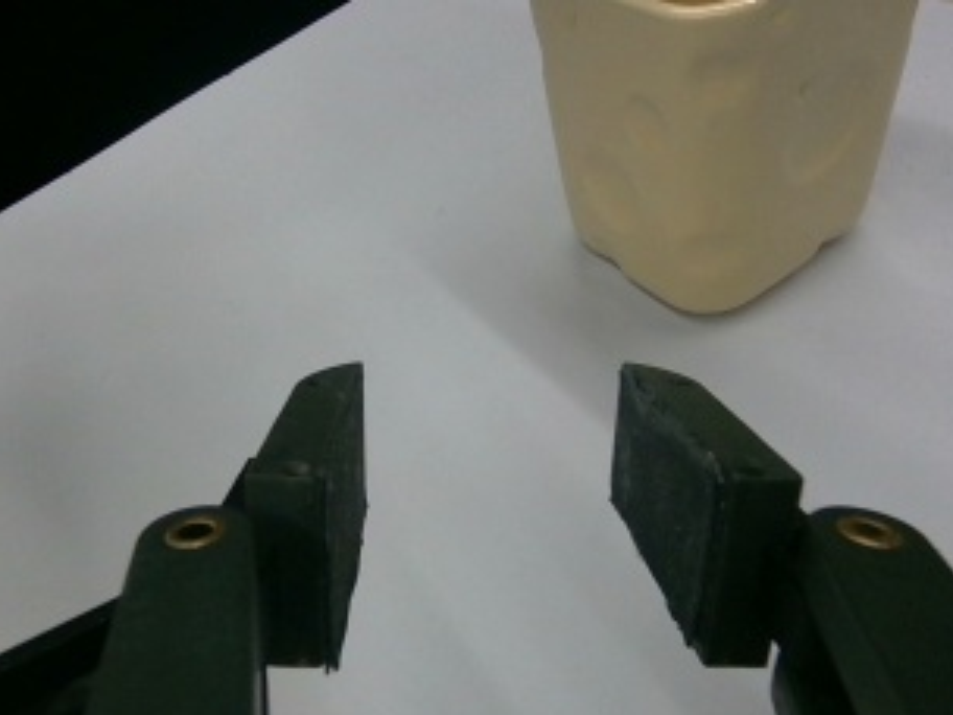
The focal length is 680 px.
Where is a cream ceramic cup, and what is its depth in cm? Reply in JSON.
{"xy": [719, 98], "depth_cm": 16.2}
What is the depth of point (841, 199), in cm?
21.1
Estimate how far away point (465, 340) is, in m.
0.258
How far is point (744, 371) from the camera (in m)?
0.215
